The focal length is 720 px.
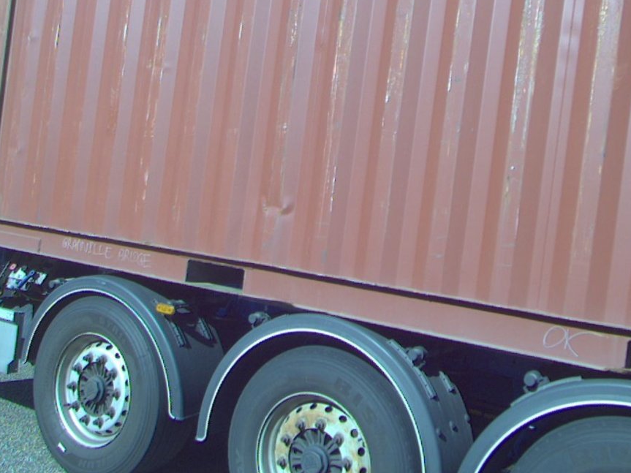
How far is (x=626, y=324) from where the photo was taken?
2653mm

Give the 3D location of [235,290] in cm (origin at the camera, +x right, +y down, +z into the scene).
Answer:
(-45, 29, 405)

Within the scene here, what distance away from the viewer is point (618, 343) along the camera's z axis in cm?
266

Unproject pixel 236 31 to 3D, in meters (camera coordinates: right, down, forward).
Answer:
(-0.39, -0.97, 3.53)

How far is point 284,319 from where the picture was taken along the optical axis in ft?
13.1

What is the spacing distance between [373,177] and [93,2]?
2056mm

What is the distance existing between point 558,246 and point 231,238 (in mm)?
1523

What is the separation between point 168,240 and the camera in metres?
3.68

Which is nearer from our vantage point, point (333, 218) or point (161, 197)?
point (333, 218)

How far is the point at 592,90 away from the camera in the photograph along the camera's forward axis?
8.65ft

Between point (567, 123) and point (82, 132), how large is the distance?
2.64 metres

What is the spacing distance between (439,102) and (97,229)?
2.04 metres

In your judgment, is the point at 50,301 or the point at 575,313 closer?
the point at 575,313

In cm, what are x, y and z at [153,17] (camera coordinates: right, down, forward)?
(-85, -111, 380)

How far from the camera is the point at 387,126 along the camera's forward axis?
3037 millimetres

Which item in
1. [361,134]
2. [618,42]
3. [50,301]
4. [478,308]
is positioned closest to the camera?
[618,42]

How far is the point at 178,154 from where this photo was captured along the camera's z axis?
143 inches

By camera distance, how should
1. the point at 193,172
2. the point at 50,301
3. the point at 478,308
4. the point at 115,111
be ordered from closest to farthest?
the point at 478,308
the point at 193,172
the point at 115,111
the point at 50,301

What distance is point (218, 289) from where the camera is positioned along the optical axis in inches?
148

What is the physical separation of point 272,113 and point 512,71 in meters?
1.15

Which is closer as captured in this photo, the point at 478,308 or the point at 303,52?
the point at 478,308

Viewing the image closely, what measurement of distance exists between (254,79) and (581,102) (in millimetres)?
1492

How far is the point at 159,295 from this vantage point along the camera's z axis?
3764mm
